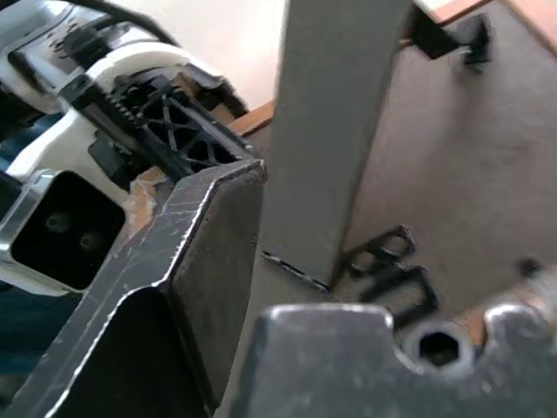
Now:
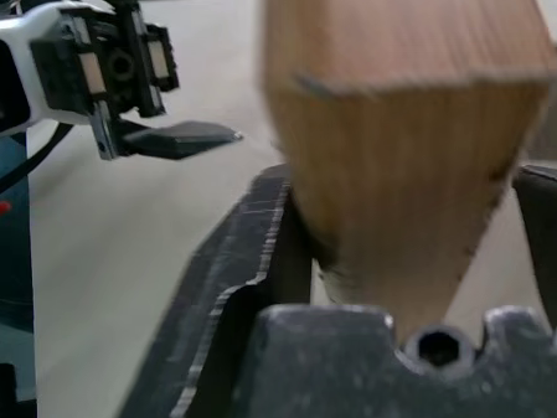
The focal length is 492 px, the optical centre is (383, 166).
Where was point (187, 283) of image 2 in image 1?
on the gripper
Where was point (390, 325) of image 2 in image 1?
on the gripper
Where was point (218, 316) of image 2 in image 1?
on the gripper
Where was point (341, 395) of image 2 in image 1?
on the gripper
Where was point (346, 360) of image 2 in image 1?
on the gripper
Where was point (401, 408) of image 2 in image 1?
on the gripper
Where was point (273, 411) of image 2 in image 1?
on the gripper
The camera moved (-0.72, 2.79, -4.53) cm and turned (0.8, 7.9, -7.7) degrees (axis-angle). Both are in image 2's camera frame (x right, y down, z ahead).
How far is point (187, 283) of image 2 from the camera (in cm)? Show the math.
Same point in image 1: it moves with the camera, so can't triangulate
Depth by eye ≈ 6.3 cm
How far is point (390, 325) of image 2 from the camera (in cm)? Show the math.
Same point in image 1: it moves with the camera, so can't triangulate
Depth by eye ≈ 6.0 cm
